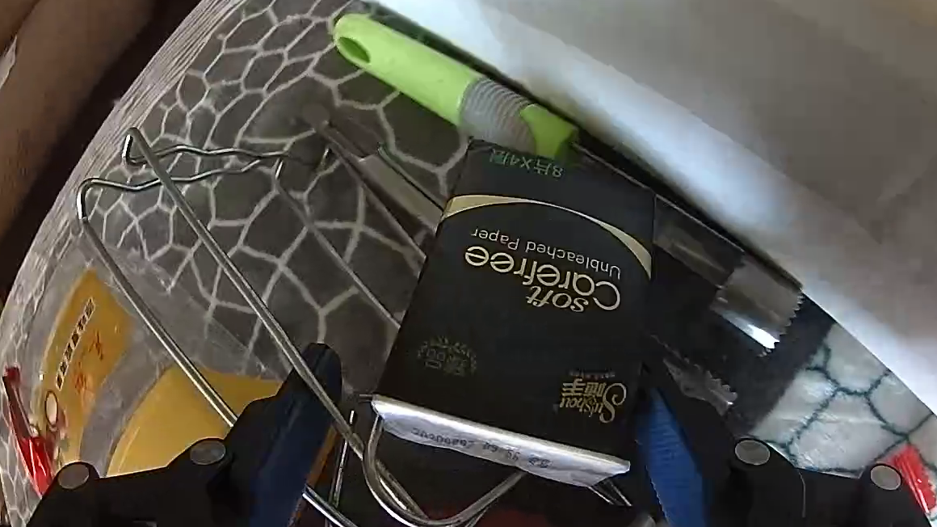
Someone facing the camera is told to glance toward the white box at (644,43). With 12 o'clock straight ahead, should they glance nearer 9 o'clock or 3 o'clock? Answer: 9 o'clock
Which has less clearance from the photo's bottom edge, the green-handled utensil at (434,75) or the black tissue pack at (531,284)? Answer: the black tissue pack
At a constant speed, which of the green-handled utensil at (434,75) or the black tissue pack at (531,284) would the camera reach later if heading straight for it? Answer: the green-handled utensil
If the white box at (644,43) were shoved to the left across the picture, would it head toward the middle or the edge? Answer: the middle
